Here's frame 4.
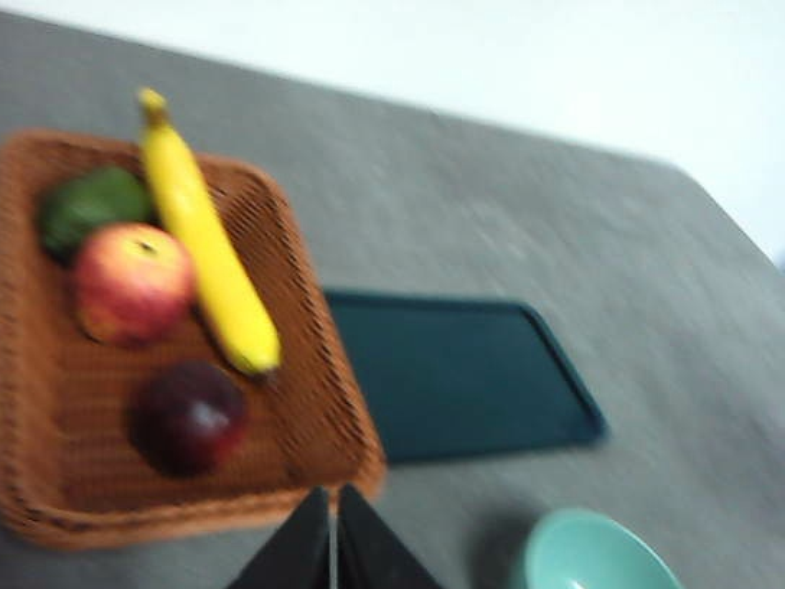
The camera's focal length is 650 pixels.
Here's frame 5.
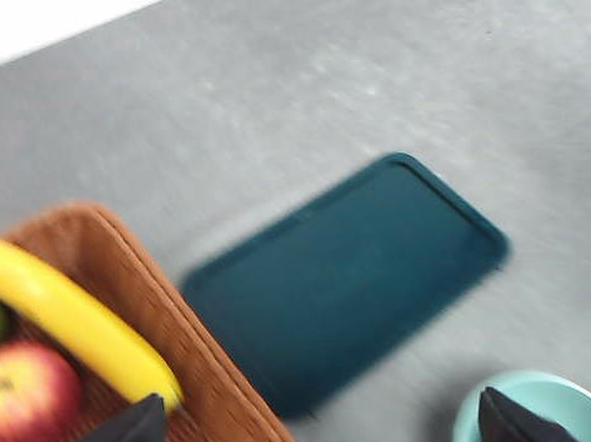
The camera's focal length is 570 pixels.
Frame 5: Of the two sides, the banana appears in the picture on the left.
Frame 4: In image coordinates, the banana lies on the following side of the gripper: left.
